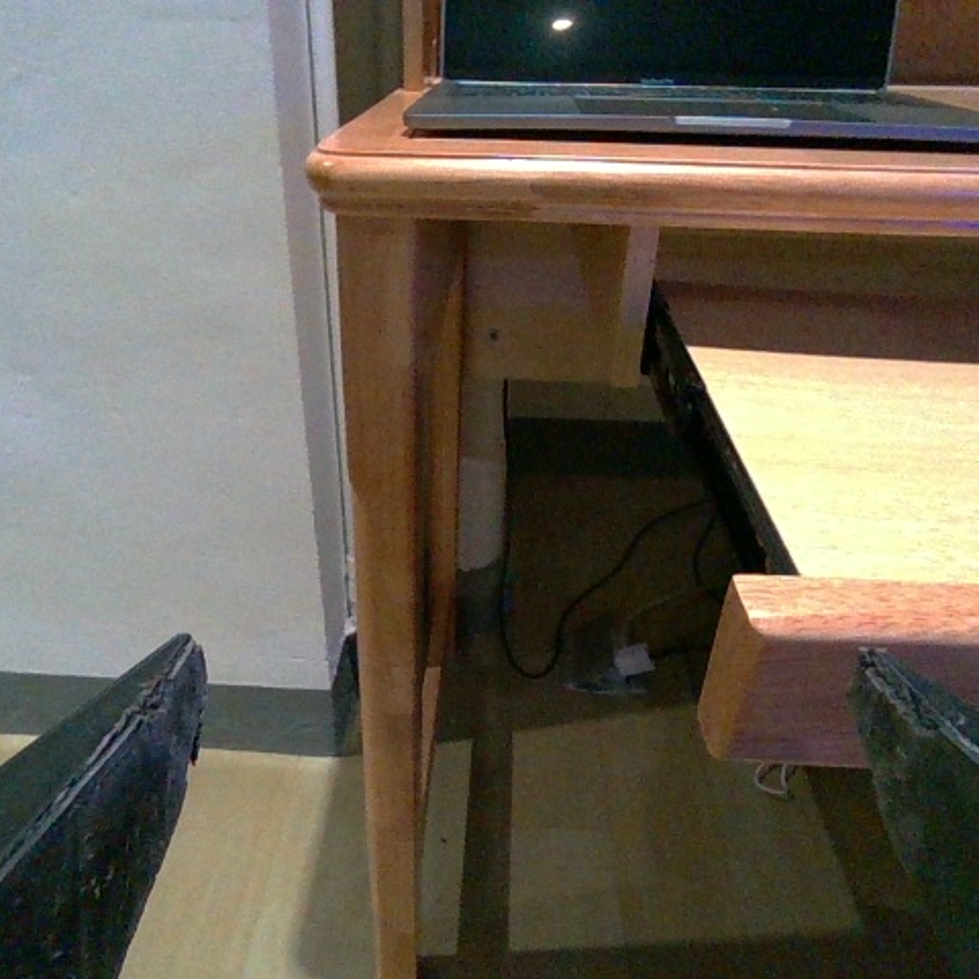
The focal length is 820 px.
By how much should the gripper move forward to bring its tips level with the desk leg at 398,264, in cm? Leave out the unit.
29.6
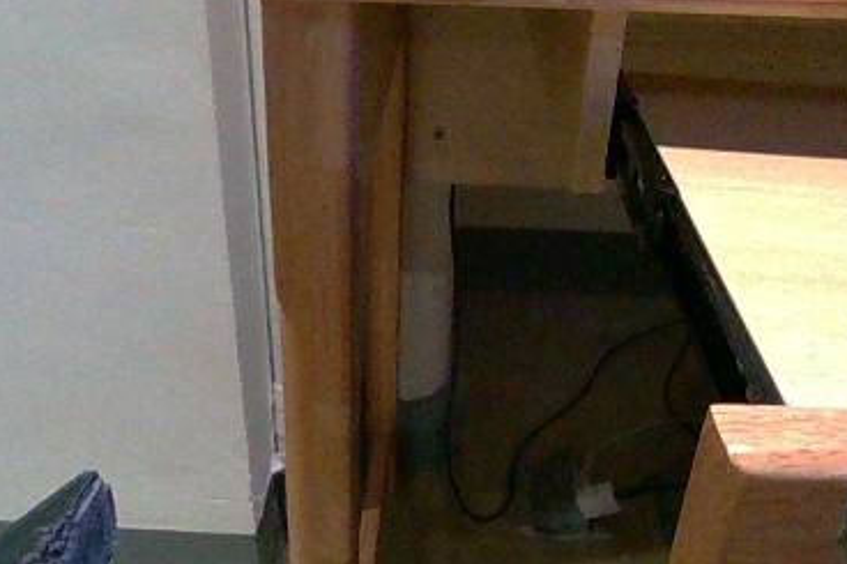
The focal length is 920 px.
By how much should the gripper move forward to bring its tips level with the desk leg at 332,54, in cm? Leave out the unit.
29.5
